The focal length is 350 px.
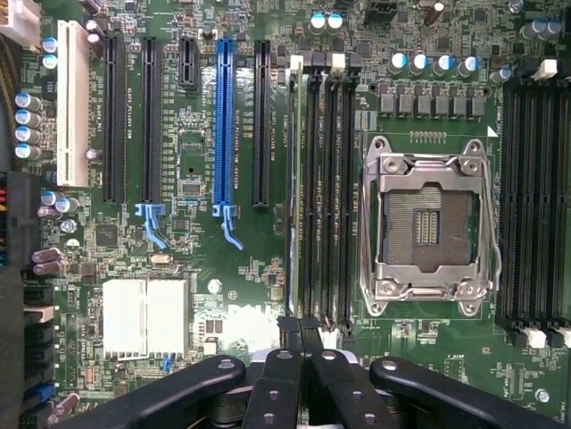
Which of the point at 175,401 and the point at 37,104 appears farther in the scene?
the point at 37,104

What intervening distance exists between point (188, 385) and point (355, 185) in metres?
0.145

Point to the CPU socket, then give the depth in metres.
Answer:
[429,223], 0.202 metres

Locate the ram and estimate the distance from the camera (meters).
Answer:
(293,179), 0.200 meters

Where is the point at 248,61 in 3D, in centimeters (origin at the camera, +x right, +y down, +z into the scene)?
(-2.1, -8.9, 19.9)

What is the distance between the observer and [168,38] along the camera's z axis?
19.8 cm

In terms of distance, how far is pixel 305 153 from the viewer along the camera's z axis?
0.200 meters

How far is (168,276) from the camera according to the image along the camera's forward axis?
200 mm

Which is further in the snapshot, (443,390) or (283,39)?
(283,39)

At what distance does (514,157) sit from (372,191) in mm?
86

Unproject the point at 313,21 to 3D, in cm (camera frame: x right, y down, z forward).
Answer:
(1.6, -10.8, 19.1)

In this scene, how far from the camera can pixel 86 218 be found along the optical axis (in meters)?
0.199

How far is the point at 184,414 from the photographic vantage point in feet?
0.272

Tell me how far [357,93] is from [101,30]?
0.145 m

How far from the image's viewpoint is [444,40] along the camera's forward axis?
0.662 feet

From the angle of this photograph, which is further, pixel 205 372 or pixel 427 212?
pixel 427 212

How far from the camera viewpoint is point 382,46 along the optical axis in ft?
0.660

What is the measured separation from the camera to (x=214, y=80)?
19.9 centimetres

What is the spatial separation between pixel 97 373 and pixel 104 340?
2.7 cm
